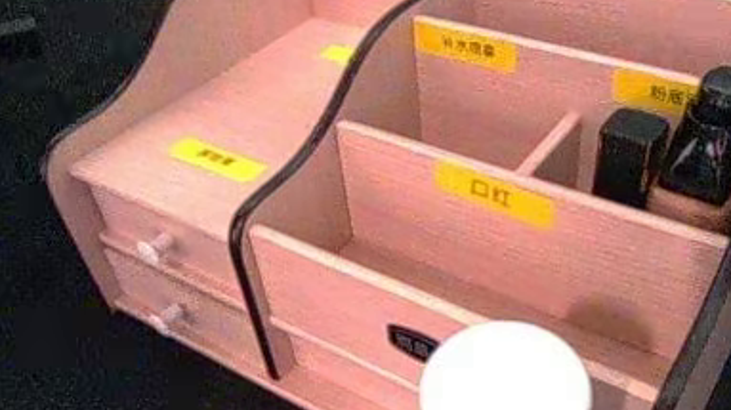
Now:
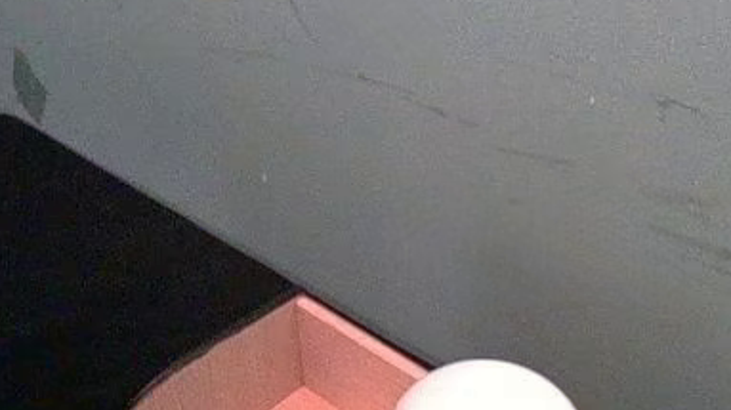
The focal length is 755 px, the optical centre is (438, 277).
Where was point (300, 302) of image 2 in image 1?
out of view
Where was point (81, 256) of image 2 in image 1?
[87, 31]
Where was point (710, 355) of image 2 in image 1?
out of view
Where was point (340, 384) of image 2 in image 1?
out of view
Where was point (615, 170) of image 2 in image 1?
out of view
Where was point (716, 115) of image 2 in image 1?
out of view
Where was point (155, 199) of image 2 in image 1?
out of view
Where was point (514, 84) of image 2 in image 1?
out of view
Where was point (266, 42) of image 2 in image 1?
out of view
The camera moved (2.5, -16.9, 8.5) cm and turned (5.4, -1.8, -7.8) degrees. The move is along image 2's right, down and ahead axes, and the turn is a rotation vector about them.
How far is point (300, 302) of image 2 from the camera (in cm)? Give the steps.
In image 1: out of view, so can't triangulate
Depth by eye ~ 33.2 cm
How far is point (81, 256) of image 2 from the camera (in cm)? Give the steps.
In image 1: (87, 31)
Lens distortion: small
With the camera's turn undone = (87, 31) rotated by (-5.4, 1.8, 7.8) degrees = (155, 69)
Disparity in y = 69 - 256 = -187 px
Pixels from centre = 69 - 277 = -208 px
Depth = (focal length * move down - pixels from centre * move ahead) / disparity = (755 * (-16.9) - (-208) * 8.5) / (-187) = (-12759.5 - (-1768)) / (-187) = -10991.5 / (-187) = 58.8 cm
